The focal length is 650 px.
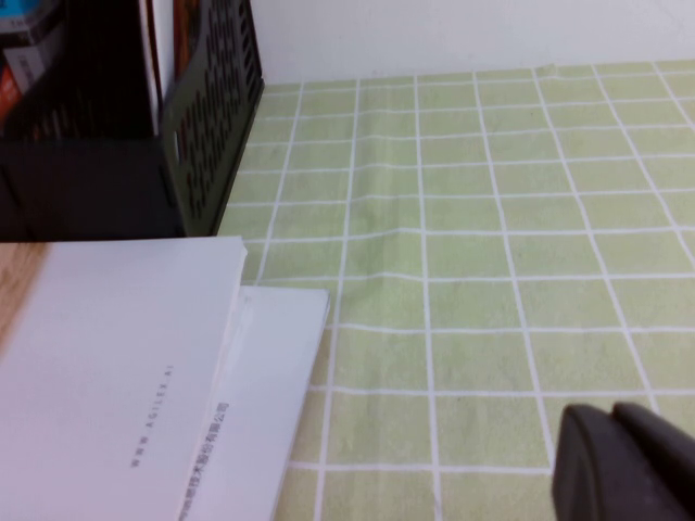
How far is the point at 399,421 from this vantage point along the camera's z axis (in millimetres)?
291

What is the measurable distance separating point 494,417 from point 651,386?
72 mm

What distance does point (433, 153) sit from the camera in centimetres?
44.6

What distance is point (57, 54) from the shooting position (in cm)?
37.0

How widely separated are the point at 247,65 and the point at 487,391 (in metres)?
0.314

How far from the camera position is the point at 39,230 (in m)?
0.342

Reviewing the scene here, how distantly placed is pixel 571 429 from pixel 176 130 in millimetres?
269

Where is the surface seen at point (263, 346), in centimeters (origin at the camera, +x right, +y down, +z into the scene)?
(-3.7, 3.8, 31.7)

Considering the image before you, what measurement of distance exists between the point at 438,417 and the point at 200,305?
0.121 metres

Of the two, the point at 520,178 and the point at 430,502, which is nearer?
the point at 430,502

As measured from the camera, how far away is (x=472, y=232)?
0.381 metres

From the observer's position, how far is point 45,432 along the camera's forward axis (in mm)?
265

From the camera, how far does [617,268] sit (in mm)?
351

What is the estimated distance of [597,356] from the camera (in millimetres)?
309

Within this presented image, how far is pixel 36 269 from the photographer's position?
13.27 inches

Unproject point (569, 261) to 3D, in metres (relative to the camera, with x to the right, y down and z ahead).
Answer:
(0.125, -0.004, 0.358)

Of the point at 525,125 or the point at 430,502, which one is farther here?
the point at 525,125

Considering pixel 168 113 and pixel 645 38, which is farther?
pixel 645 38

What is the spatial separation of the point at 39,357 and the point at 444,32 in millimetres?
380

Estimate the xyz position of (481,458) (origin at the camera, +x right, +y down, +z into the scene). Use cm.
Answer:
(5.9, 7.9, 27.5)

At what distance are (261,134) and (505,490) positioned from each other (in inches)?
12.49
